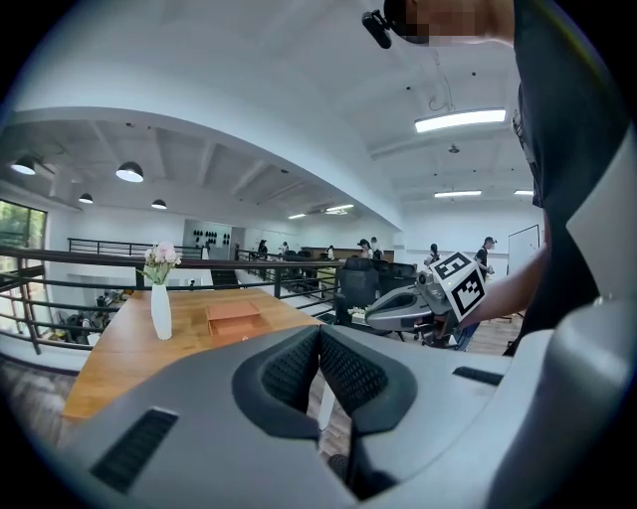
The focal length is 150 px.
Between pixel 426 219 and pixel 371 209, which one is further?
pixel 426 219

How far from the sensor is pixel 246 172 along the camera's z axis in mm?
4960

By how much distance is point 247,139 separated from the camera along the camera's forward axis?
1.369 m

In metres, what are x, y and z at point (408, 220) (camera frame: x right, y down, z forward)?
(3.789, -1.421, 5.728)

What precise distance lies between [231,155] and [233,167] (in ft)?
2.542

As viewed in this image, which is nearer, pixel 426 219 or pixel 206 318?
pixel 206 318

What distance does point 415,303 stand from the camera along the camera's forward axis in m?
0.221

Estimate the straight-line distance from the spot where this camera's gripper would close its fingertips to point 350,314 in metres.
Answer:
1.976

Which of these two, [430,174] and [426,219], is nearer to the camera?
[430,174]

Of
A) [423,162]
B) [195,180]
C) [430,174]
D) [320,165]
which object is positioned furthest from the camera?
[195,180]

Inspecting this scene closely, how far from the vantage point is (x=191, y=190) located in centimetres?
519.7

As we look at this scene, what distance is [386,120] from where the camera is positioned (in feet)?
7.805

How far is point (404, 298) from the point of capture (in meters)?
0.255

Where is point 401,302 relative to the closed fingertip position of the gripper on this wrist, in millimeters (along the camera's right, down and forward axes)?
(150, 41, 149)

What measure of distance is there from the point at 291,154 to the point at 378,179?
3114 mm

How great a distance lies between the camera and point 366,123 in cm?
258.4

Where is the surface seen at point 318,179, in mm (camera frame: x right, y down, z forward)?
(2, -1212, 2296)

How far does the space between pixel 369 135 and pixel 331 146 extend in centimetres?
131.5

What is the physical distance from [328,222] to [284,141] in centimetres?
542.0

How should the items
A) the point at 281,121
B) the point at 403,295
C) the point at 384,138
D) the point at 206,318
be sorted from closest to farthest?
the point at 403,295, the point at 206,318, the point at 281,121, the point at 384,138

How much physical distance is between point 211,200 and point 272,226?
3.164 meters

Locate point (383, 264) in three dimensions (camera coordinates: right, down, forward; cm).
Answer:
(106.5, 18.6, 235.1)

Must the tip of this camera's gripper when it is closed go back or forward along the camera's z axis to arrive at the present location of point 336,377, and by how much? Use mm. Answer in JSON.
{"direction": "back", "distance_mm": 28}

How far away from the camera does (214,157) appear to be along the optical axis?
386.7cm

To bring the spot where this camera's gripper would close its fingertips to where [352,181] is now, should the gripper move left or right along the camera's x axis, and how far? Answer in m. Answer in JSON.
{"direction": "right", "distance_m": 0.715}

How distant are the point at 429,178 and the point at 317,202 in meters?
4.605

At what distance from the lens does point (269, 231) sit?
6.861 meters
